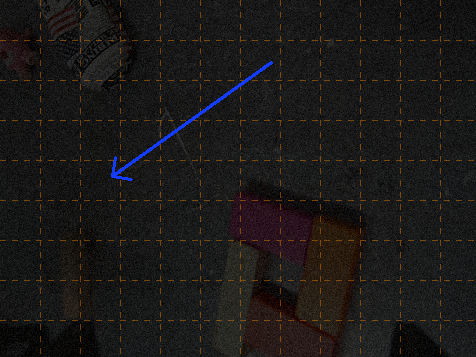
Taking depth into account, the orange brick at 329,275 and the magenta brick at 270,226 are 0.05 meters apart.
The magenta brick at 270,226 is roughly 0.03 meters across.
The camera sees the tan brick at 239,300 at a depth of 0.26 meters.
